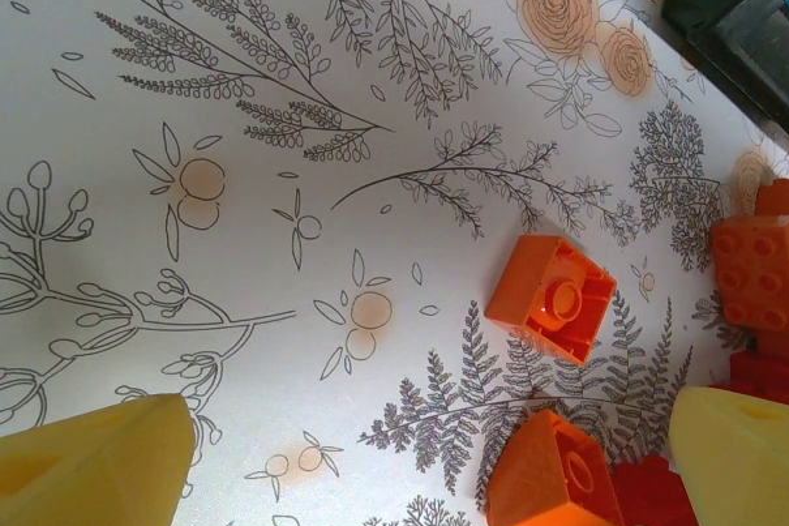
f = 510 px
How far in the gripper's pointing direction does the stray orange brick near 549,488 lie beyond the fingertips in centimetres?
About 3.3 centimetres

Which way must you shift to be aligned with the stray orange brick near 549,488: left or right?
Right

Teleop question: on the wrist feed, do I drive up or down to aim at the stray orange brick near 549,488?
Down

